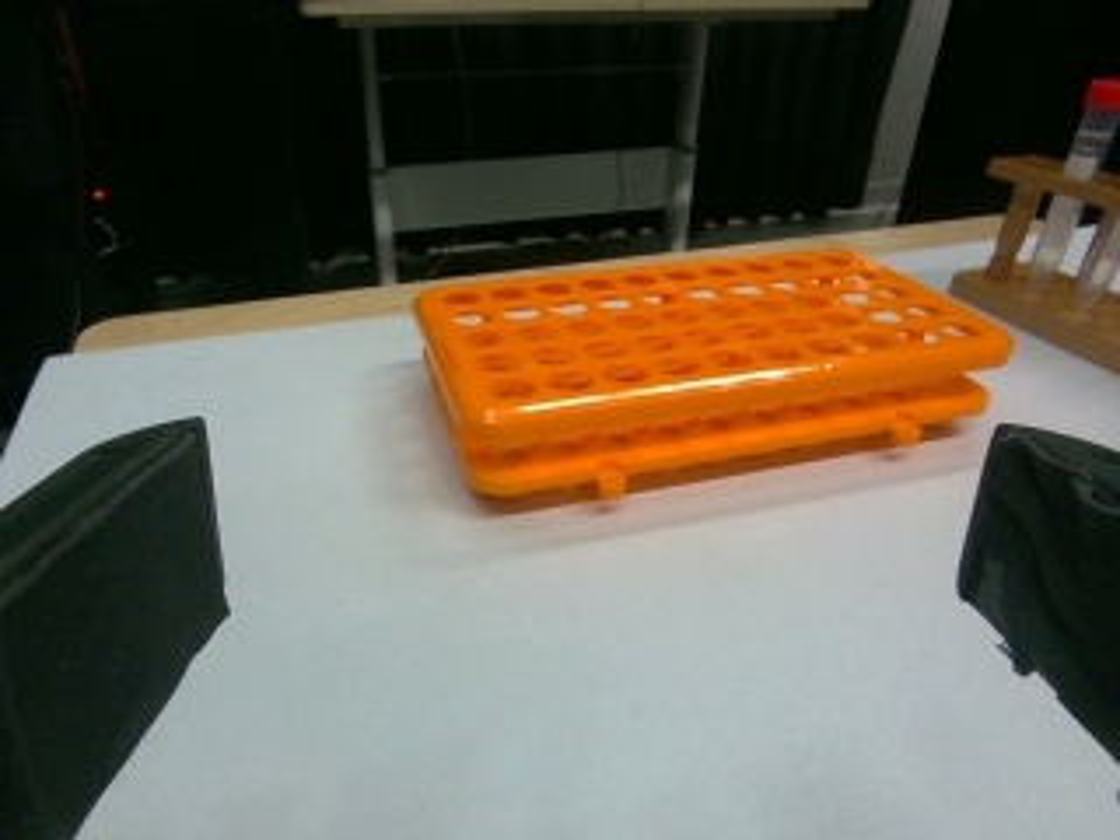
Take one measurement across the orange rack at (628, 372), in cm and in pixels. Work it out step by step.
True span ≈ 24.1 cm
Opposite edges: (439, 395), (1008, 349)
Apparent span = √((1008 - 439)² + (395 - 349)²) = 571 px
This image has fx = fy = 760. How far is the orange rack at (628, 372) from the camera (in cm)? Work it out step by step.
Distance = focal length × true span / apparent span = 760 × 24.1 / 571 = 32.1 cm
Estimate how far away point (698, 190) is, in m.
2.421
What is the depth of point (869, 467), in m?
0.325
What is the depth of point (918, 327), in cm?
33.1
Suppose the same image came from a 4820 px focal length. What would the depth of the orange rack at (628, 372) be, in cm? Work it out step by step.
Distance = focal length × true span / apparent span = 4820 × 24.1 / 571 = 203.4 cm
